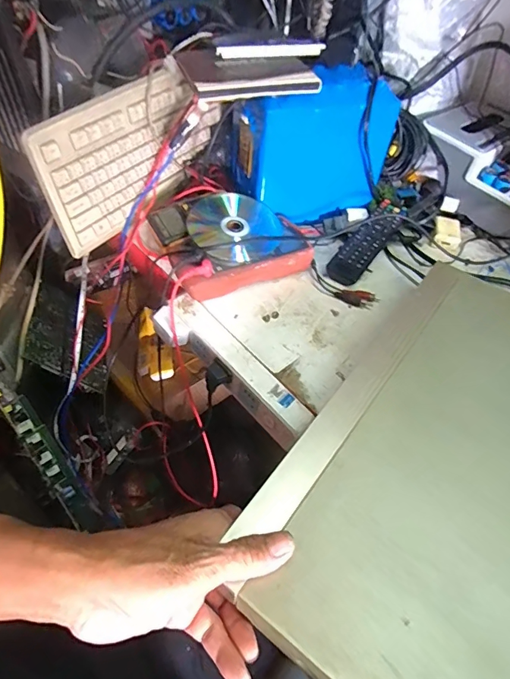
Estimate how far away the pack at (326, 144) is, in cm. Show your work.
Opposite edges: (231, 139), (391, 139)
Real size ≈ 21.2 cm
Size in pixels = 391 - 231 = 160 px
Focal length ≈ 440 px
Distance = focal length × real size / size in pixels = 440 × 21.2 / 160 = 58.3 cm
